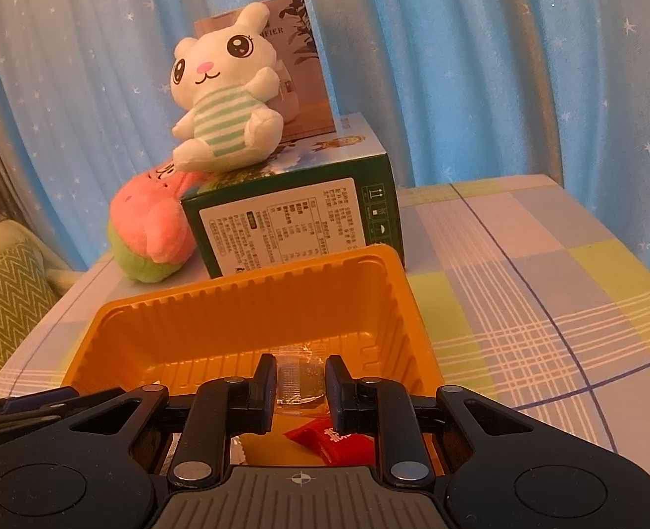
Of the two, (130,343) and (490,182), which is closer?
(130,343)

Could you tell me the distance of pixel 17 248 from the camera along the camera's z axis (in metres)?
0.91

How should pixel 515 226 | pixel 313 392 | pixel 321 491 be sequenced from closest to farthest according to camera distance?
pixel 321 491 < pixel 313 392 < pixel 515 226

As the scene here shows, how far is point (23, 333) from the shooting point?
84.3cm

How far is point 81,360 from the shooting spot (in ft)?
0.82

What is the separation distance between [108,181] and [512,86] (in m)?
1.01

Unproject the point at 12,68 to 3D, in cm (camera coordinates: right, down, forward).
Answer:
(-98.4, -64.7, 74.1)

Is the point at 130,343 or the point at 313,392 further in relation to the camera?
the point at 130,343

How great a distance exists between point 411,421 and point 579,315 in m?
0.28

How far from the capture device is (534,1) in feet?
1.32

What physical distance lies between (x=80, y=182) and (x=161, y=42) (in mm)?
587

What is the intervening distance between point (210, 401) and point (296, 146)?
0.36 metres

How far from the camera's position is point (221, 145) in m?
0.33

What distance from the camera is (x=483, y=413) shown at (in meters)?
0.08

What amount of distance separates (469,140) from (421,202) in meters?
0.21

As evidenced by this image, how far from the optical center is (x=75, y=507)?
3.8cm

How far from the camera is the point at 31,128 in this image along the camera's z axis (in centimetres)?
86.4

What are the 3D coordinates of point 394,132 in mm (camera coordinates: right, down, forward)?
(111, -207, 552)

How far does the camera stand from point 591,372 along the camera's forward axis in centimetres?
21.9

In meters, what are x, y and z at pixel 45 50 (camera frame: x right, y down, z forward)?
(-0.778, -0.623, 0.694)

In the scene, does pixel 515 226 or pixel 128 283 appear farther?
pixel 128 283

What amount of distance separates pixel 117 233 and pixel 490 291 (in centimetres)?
44.7

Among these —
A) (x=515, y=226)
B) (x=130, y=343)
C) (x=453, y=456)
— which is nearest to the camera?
(x=453, y=456)
